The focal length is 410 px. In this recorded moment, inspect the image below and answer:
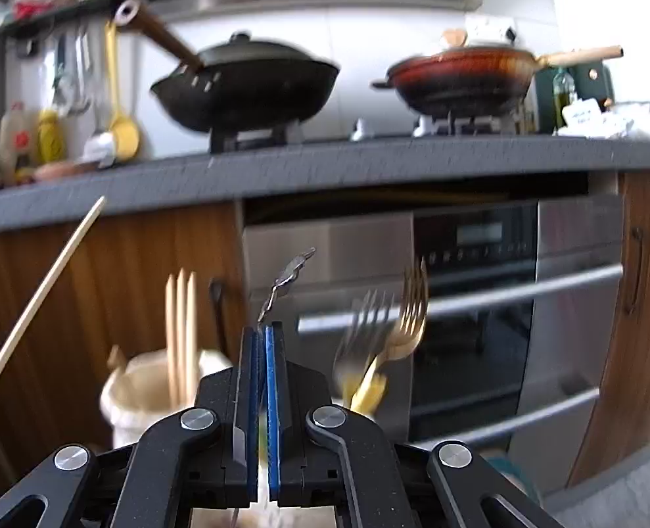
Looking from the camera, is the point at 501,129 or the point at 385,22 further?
the point at 385,22

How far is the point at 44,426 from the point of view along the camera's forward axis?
0.472 metres

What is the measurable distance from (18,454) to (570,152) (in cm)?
95.9

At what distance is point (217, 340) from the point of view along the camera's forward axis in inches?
18.48

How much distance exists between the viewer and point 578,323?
553 millimetres

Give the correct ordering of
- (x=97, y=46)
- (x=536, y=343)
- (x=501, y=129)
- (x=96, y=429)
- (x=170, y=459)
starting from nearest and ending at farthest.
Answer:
(x=170, y=459) → (x=96, y=429) → (x=536, y=343) → (x=501, y=129) → (x=97, y=46)

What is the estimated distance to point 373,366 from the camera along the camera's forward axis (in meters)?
0.242

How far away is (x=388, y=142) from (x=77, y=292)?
0.412 m

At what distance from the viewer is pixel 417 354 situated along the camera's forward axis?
1.700ft

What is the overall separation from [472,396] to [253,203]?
414 mm

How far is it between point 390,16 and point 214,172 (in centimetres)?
83.0

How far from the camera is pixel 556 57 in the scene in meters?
0.631

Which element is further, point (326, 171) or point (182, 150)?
point (182, 150)

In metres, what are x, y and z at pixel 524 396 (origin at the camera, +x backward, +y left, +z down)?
(-0.571, -0.326, 0.213)

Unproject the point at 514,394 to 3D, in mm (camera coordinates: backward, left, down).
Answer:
(-566, -304, 205)

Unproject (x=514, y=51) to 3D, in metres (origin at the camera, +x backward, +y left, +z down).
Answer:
(-0.609, -0.363, -0.373)

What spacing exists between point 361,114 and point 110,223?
736mm

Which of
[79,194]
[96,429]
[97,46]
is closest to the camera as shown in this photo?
[79,194]

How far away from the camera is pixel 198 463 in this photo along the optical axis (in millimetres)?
72

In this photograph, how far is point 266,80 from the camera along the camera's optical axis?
1.924ft

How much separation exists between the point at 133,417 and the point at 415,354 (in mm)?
395

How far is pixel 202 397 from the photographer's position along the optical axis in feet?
0.296

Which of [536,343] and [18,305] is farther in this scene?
[536,343]
